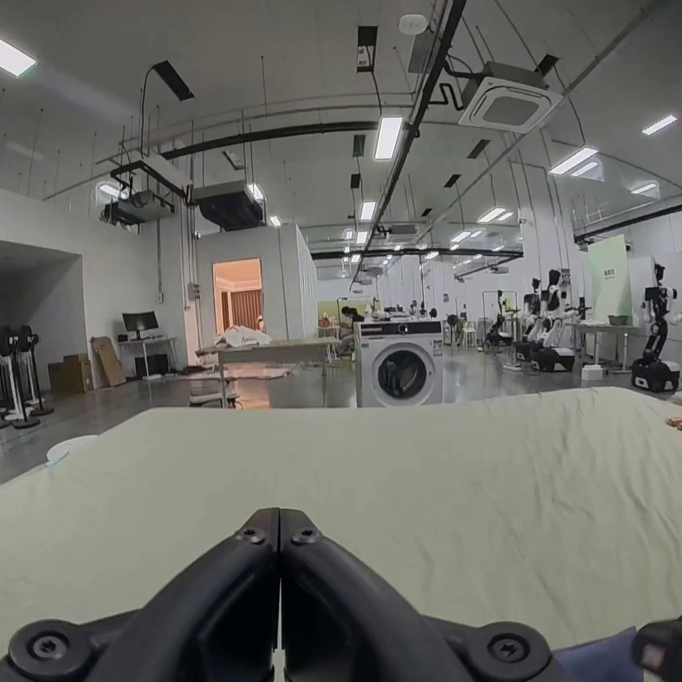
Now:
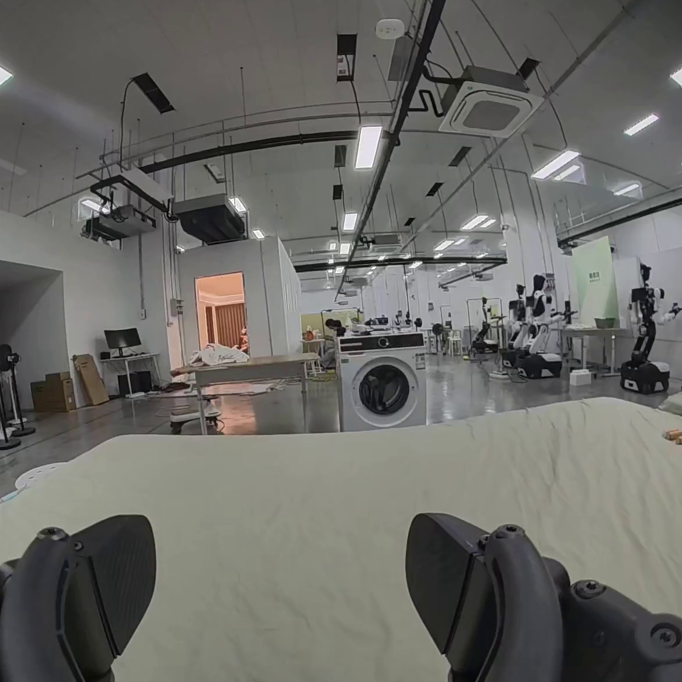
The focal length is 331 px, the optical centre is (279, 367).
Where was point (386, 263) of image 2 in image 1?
[402, 252]
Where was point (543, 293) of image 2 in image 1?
[559, 288]
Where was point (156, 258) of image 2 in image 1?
[174, 243]
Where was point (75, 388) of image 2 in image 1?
[92, 369]
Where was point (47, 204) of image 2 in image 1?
[65, 189]
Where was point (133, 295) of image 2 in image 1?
[151, 279]
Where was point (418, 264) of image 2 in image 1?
[434, 255]
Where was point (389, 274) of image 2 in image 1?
[405, 263]
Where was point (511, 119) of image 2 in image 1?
[530, 115]
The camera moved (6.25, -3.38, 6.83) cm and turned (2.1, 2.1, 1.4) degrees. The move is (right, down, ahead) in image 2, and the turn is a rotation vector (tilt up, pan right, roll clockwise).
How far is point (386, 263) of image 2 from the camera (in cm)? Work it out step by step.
In image 1: (402, 252)
Lens distortion: too large to triangulate
Depth by eye ≈ 783.3 cm
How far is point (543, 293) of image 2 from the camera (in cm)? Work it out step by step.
In image 1: (559, 288)
Lens distortion: too large to triangulate
Depth by eye ≈ 384.2 cm
